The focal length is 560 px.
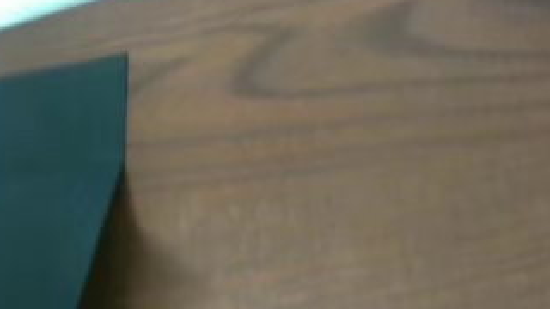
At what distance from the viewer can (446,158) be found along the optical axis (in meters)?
0.324

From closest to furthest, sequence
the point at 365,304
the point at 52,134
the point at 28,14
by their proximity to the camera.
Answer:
the point at 365,304 < the point at 52,134 < the point at 28,14

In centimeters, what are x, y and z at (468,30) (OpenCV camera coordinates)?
(11.0, -7.1, 34.0)

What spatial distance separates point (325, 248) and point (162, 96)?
0.503 feet

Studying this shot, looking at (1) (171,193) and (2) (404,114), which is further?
(1) (171,193)

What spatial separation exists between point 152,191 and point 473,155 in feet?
0.651

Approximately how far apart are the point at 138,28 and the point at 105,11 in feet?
0.113

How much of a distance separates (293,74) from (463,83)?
10.0 cm

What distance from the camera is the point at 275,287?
1.084 feet

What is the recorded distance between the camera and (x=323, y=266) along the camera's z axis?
32.7 centimetres

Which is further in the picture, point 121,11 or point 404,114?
point 121,11

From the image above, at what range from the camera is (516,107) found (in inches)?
12.67

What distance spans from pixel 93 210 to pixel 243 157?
102mm

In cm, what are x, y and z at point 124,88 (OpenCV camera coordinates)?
(-10.7, -4.7, 39.3)

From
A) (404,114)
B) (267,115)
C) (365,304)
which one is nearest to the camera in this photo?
(365,304)

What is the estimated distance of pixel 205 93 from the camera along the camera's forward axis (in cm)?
37.6

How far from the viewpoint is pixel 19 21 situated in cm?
44.0

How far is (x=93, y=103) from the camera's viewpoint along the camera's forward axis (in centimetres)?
39.8

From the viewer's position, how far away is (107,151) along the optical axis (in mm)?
382

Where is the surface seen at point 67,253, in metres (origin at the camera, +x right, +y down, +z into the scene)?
(-0.127, 0.060, 0.327)

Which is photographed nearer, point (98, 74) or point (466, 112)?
point (466, 112)

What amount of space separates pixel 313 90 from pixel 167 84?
102 millimetres

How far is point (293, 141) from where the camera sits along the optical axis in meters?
0.351
